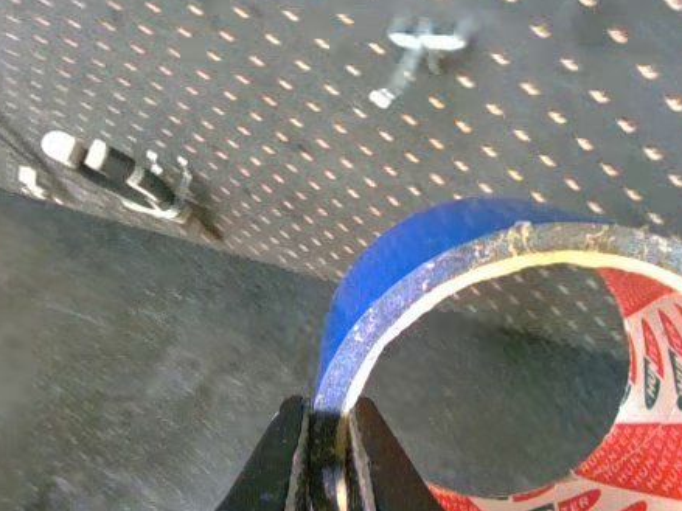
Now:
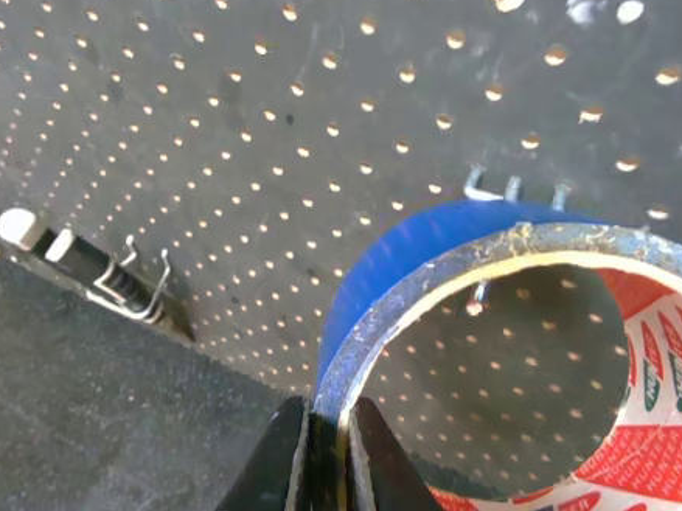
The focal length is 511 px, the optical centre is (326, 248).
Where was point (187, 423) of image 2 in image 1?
[227, 308]
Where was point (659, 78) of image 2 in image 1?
out of view
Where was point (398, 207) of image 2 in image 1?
[356, 75]
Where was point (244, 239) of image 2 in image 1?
[245, 133]
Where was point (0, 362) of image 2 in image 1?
[66, 285]
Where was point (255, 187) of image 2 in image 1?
[244, 82]
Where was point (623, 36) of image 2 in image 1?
out of view
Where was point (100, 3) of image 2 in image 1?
out of view
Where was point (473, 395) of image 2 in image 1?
hidden
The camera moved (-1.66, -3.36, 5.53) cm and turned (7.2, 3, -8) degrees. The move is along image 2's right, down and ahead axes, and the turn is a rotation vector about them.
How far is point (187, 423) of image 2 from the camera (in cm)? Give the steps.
In image 1: (227, 308)
Lens distortion: small
With the camera's turn undone = (227, 308) rotated by (-7.2, -3, 8) degrees = (184, 358)
Disparity in y = 358 - 423 = -65 px
Pixels from centre = 358 - 248 = 110 px
Depth = (focal length * move down - pixels from centre * move ahead) / disparity = (511 * (-3.36) - 110 * 5.53) / (-65) = (-1716.96 - 608.3) / (-65) = -2325.26 / (-65) = 35.8 cm
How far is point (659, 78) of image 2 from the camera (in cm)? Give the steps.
In image 1: out of view, so can't triangulate
Estimated depth ≈ 12.1 cm
